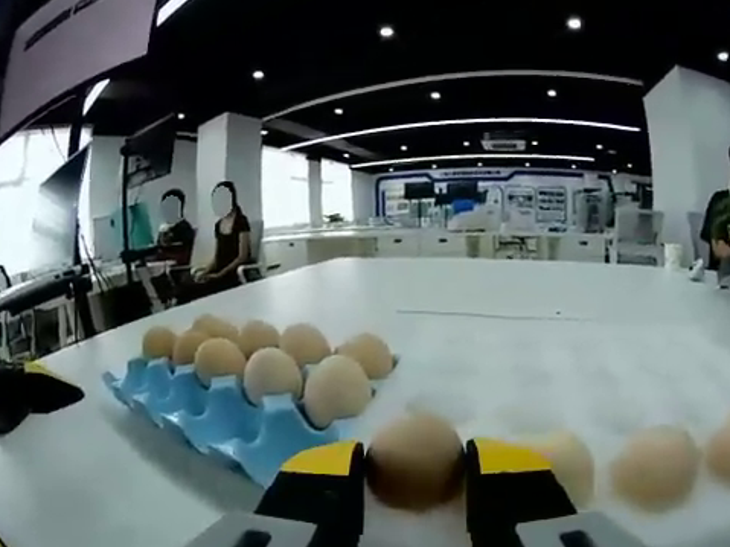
If you stretched a string from point [316, 78] straight to point [444, 349], how long would it be? In m, please. Roughly is fine.
Answer: 4.3
Can you tell if point [602, 179] is closer to the camera than point [444, 349]? Return a boolean.
Answer: False
Quick one: point [179, 258] or point [316, 78], which is farther out from the camera?
Answer: point [316, 78]
Which one is more in the foreground, point [518, 431] or point [456, 241]?
Answer: point [518, 431]
Point [208, 486] is how far from point [456, 241]? In m, please. Roughly is fine.
Answer: 2.7
In the actual world, point [518, 431] is how far from point [179, 258]? In m, please. Roughly is fine.
Answer: 2.7
